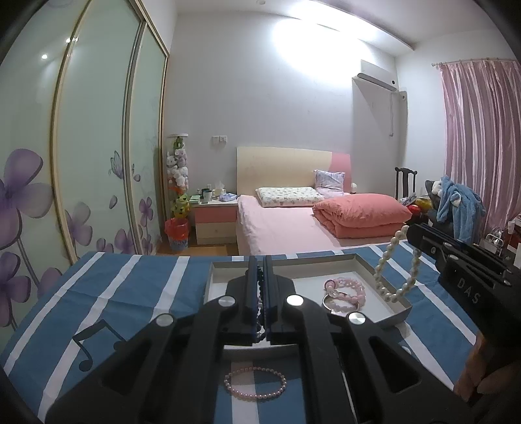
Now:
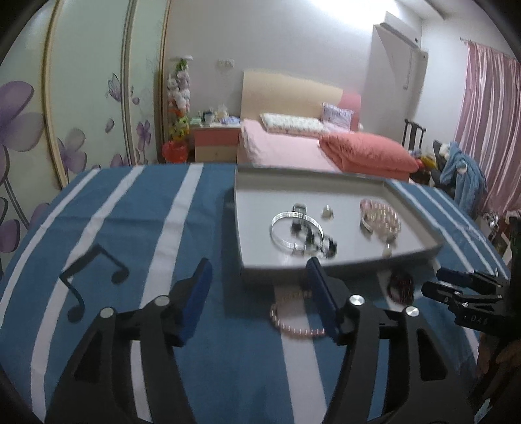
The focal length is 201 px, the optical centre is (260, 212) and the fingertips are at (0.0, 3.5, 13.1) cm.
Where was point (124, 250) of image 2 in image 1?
[124, 326]
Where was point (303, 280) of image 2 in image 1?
[255, 357]
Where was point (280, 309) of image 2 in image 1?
[233, 378]
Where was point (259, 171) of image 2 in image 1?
[234, 264]
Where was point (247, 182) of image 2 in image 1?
[224, 274]
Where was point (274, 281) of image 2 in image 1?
[232, 358]
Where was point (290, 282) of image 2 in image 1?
[244, 358]
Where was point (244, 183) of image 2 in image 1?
[221, 275]
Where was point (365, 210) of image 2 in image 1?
[328, 290]
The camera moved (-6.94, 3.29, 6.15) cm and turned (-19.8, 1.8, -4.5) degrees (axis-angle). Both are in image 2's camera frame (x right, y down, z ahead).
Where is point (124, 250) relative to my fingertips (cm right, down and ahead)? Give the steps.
Same point in image 1: (124, 326)
Lens distortion: too large to triangulate
Estimated depth ≈ 19.5 cm
Right of the camera ≈ -16.1 cm
Down from the camera ≈ 4.4 cm
From the fingertips = (right, down, depth) - fingertips = (-16.1, 4.4, 19.5) - (0.0, 3.5, 13.1) = (-16.1, 0.9, 6.4) cm
If I closed now, would that point be between the fingertips? no
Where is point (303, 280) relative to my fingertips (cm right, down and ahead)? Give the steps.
Same point in image 1: (255, 357)
Lens distortion: too large to triangulate
Estimated depth ≈ 18.7 cm
Right of the camera ≈ 4.3 cm
Down from the camera ≈ 6.6 cm
From the fingertips = (right, down, depth) - fingertips = (4.3, 6.6, 18.7) - (0.0, 3.5, 13.1) = (4.3, 3.1, 5.6) cm
If I closed now, would that point be between the fingertips? no
